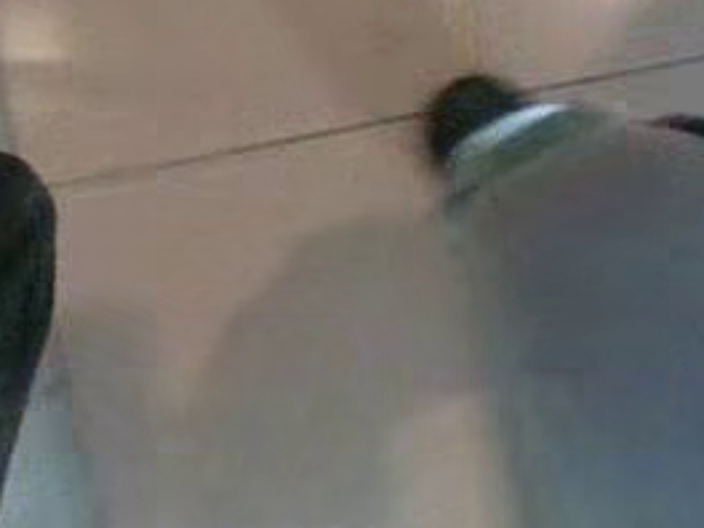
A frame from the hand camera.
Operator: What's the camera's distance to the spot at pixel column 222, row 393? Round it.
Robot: Depth: 26 inches.
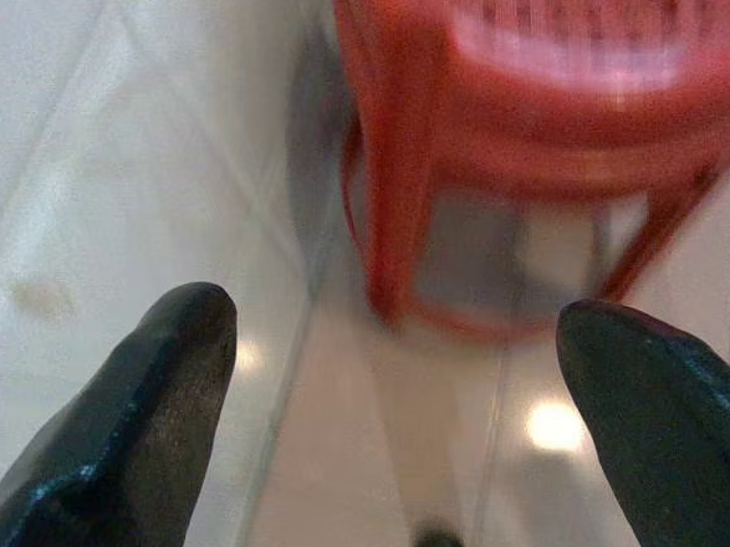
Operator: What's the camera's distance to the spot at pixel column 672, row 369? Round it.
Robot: Depth: 3 inches.
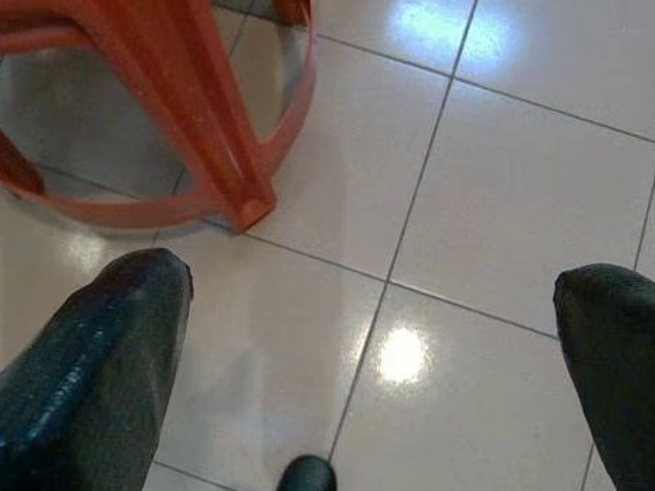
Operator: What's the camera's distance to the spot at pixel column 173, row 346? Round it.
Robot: Depth: 4 inches.
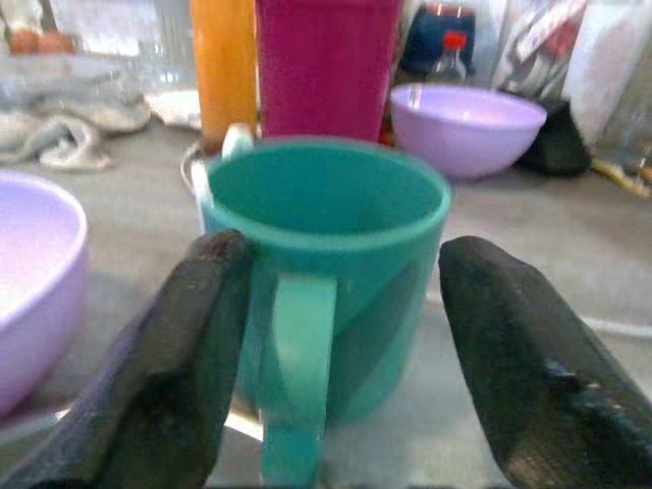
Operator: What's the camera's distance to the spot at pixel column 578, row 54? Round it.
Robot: Depth: 16 inches.
